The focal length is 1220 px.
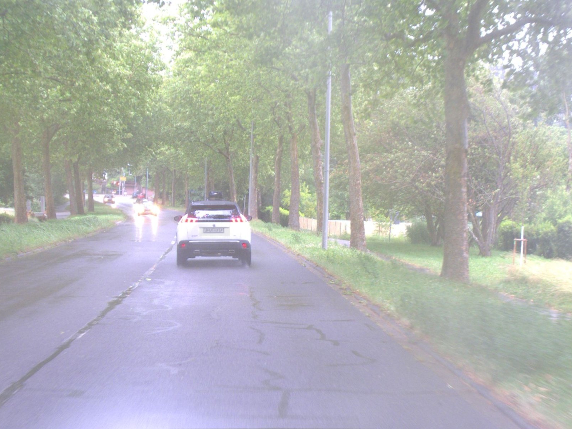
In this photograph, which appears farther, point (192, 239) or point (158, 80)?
point (158, 80)

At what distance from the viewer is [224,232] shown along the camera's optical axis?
27.7 meters

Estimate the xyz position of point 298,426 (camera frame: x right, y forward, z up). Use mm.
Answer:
(89, 8567, -1470)

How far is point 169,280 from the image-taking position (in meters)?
24.9

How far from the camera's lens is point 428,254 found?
230 ft

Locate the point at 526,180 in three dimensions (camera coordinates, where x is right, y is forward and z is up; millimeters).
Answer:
(11259, 57679, 1597)

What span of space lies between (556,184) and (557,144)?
11.0 feet

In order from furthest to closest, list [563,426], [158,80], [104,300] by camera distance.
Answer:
[158,80]
[104,300]
[563,426]

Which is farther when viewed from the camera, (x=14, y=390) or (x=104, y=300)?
(x=104, y=300)

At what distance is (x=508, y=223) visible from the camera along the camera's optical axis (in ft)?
217

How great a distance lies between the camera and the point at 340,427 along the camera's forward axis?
340 inches

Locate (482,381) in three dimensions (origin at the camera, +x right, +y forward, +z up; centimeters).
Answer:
(169, 1060, -143)

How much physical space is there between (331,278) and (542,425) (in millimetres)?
17757

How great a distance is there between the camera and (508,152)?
62.7 metres

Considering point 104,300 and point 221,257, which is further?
point 221,257

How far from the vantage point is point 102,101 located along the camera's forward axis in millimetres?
51532

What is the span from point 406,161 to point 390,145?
2.29m

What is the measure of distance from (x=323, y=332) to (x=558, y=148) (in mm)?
52637

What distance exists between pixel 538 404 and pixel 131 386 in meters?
3.44

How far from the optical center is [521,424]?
8717mm

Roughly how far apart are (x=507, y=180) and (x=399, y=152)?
626 centimetres

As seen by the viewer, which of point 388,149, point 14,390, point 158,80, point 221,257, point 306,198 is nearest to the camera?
point 14,390

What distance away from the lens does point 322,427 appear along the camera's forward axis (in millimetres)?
8643
